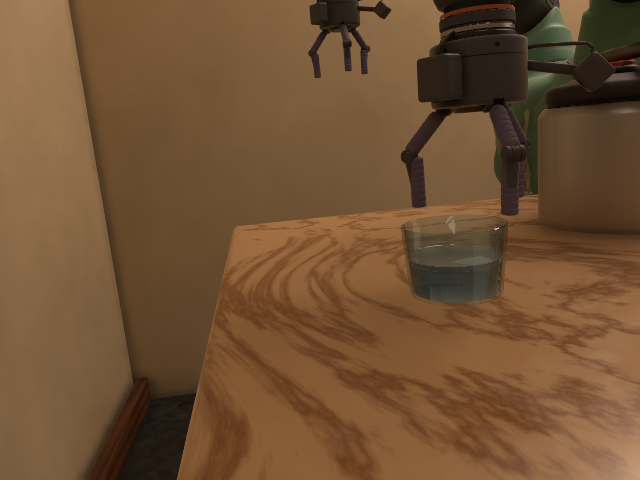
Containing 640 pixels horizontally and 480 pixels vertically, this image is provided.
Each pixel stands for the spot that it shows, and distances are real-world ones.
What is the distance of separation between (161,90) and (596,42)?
4.347ft

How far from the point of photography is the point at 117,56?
1.758 m

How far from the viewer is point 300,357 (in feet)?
1.167

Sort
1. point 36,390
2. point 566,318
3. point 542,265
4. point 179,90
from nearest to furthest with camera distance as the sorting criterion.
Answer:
1. point 566,318
2. point 542,265
3. point 36,390
4. point 179,90

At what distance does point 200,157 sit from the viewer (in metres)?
1.851

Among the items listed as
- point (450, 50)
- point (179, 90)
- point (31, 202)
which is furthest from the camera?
point (179, 90)

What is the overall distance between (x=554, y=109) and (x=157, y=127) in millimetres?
1451

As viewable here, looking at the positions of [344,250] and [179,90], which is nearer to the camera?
[344,250]

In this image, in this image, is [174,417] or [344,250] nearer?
[344,250]

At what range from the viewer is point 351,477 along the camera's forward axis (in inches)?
9.02

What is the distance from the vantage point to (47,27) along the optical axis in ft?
4.926

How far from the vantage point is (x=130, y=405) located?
1770mm

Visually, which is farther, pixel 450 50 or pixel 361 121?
pixel 361 121

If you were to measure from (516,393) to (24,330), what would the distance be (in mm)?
1164

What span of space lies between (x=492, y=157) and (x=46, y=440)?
65.45 inches

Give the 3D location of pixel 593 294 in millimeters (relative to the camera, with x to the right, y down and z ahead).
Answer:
(219, 44, 426)

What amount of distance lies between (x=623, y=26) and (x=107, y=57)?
58.79 inches

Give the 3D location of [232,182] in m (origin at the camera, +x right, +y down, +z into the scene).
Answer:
(-0.309, -0.203, 1.880)

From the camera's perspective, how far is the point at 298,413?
28.5 centimetres

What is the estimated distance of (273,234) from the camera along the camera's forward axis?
0.804 m

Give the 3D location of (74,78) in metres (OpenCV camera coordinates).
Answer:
(-0.778, -0.512, 1.687)

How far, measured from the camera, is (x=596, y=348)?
331 mm

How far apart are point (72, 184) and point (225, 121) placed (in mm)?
544
